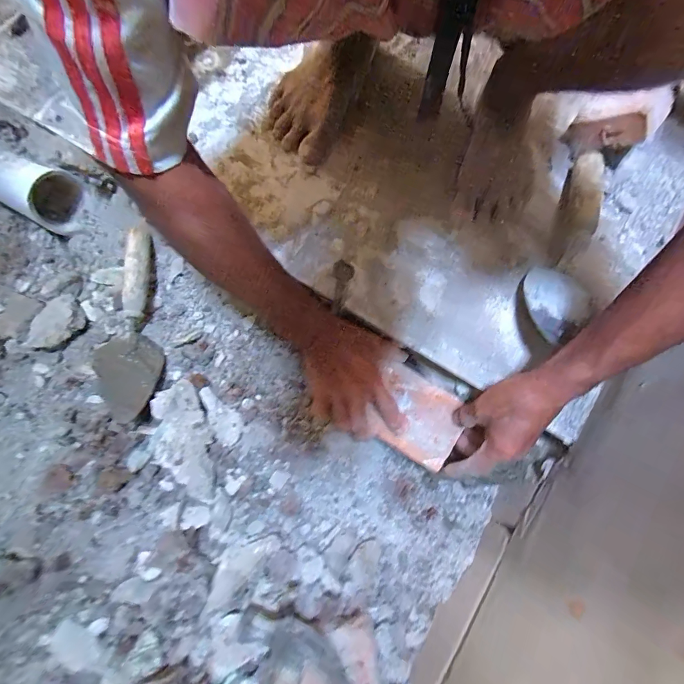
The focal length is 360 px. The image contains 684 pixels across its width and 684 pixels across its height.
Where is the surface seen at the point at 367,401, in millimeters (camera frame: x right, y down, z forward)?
(29, 68, 406)

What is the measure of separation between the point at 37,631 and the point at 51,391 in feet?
0.932

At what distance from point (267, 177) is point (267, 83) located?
156 mm

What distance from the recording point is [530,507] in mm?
392

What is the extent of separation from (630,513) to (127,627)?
533mm

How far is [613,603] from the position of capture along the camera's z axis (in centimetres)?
25.3

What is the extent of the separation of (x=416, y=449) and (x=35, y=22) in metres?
0.765

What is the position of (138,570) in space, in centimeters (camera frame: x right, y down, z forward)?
(-24.4, 27.4, 42.7)

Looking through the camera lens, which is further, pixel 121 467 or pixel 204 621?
pixel 121 467

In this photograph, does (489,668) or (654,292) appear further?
(489,668)

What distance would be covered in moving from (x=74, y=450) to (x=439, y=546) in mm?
482

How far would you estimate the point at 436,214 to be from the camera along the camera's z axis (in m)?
0.467

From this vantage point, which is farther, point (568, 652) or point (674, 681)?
point (568, 652)

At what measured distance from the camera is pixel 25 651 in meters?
0.417

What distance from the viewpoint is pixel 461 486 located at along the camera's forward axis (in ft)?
1.588

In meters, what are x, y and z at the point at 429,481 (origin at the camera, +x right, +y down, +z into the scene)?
(0.119, 0.190, 0.487)

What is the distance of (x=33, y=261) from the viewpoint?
0.591 m

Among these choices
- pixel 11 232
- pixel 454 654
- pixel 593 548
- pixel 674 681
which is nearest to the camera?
pixel 674 681

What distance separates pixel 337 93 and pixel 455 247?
0.257 meters

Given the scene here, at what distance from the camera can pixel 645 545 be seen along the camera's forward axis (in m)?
0.257

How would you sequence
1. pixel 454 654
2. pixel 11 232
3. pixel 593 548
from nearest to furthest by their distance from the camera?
1. pixel 593 548
2. pixel 454 654
3. pixel 11 232

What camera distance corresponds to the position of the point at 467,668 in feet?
1.096

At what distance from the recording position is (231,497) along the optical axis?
436mm
